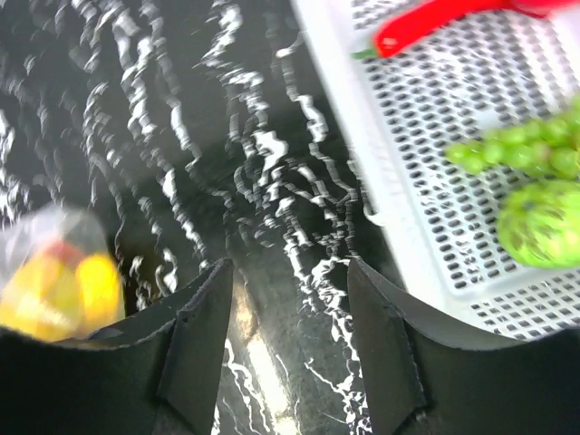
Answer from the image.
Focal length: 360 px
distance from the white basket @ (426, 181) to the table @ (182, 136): 26.6 cm.
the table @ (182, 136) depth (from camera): 39.8 cm.
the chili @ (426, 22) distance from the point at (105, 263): 39.7 cm.
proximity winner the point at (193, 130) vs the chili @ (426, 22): The chili @ (426, 22).
